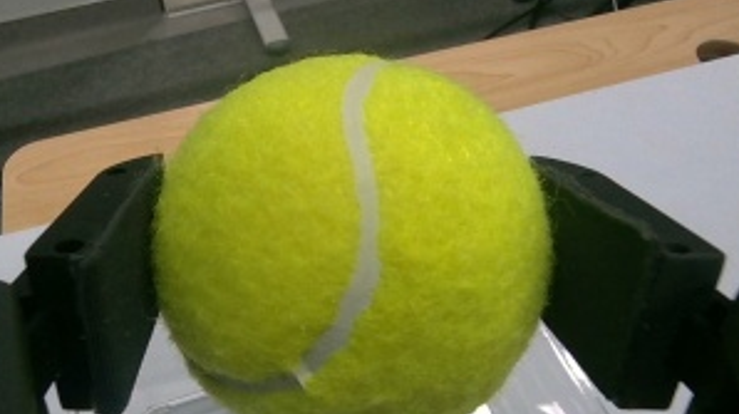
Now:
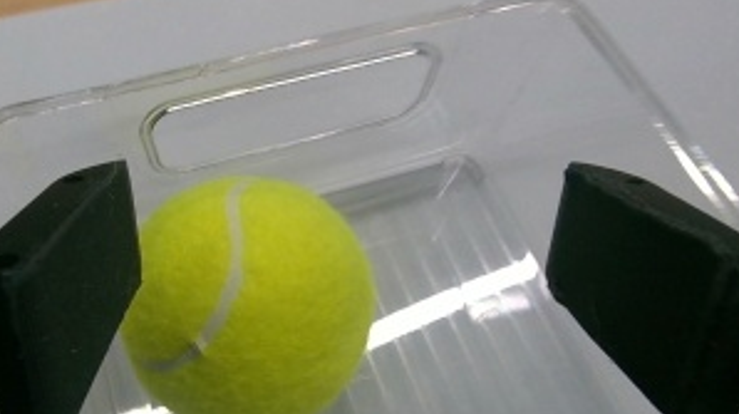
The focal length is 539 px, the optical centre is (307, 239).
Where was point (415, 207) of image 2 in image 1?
hidden
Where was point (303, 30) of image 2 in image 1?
hidden
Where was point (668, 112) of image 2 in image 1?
hidden
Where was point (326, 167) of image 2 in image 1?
hidden
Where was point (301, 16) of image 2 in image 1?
hidden
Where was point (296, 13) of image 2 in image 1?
hidden
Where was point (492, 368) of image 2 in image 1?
out of view
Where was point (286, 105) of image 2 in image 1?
hidden
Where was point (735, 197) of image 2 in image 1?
hidden
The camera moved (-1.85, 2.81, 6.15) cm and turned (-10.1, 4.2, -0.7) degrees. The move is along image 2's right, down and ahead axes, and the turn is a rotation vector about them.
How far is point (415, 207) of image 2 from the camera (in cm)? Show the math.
In image 1: hidden, so can't triangulate
Depth by eye: about 19.6 cm
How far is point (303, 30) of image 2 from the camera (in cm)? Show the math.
In image 1: hidden, so can't triangulate
Depth by eye: about 23.6 cm
